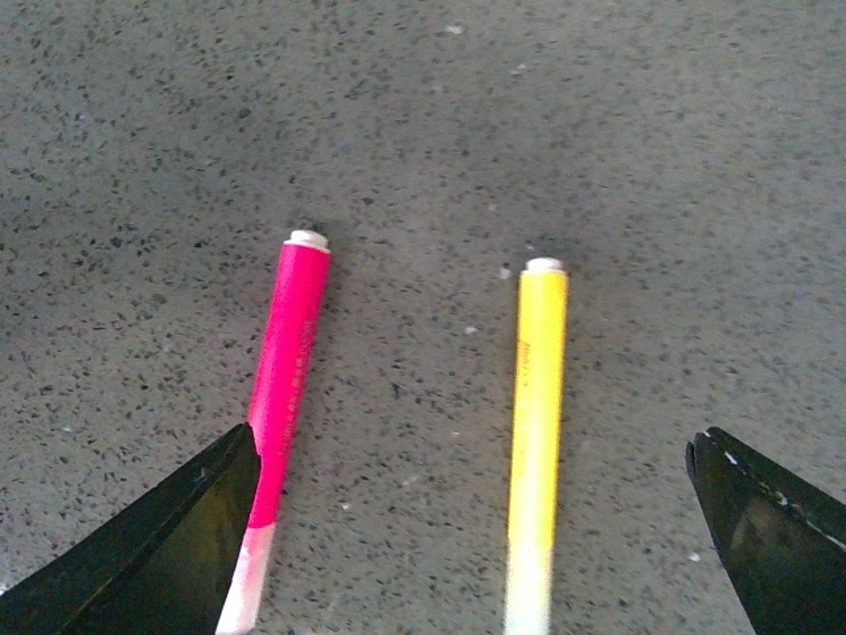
Does nudging the pink pen at (284,384) on its left side, as the camera sees it, move it farther or closer, relative to the yellow pen at (536,412)? Closer
If the photo were cut vertically halfway between the yellow pen at (536,412) and the pink pen at (284,384), would the yellow pen at (536,412) be on the right or left piece? Right
